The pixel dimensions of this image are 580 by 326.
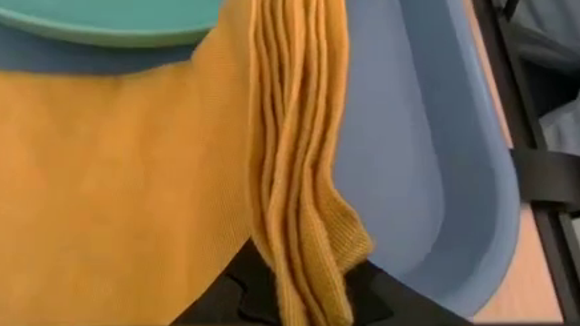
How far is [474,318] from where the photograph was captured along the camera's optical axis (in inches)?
7.27

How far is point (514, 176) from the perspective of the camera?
18.6 cm

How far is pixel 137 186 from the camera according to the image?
160 millimetres

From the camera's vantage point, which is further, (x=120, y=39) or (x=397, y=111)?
(x=397, y=111)

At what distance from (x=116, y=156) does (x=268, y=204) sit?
10.3cm

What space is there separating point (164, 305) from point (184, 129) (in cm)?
6.5

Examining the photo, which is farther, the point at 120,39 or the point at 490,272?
the point at 490,272

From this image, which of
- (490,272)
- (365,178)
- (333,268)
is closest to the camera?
(333,268)

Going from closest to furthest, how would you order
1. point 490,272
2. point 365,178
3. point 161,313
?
point 161,313 < point 490,272 < point 365,178

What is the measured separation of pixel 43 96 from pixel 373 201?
0.143 meters

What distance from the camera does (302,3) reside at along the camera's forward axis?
8.7 cm

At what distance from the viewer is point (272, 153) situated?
8.4cm

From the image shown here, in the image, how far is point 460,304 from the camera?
164 mm

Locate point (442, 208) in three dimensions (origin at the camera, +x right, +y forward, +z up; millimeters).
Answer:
(65, 195, -20)

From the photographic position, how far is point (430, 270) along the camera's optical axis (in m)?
0.178

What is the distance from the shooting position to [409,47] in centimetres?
22.6

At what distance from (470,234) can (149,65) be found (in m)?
0.152

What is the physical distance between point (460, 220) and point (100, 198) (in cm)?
14.5

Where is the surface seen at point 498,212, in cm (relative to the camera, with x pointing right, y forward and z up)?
(8.3, 18.2, -2.0)

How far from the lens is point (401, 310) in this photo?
0.064m

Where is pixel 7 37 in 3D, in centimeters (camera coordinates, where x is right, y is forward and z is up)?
(-12.2, 17.1, 5.4)

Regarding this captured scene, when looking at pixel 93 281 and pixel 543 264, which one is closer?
pixel 93 281

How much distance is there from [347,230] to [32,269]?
0.387ft
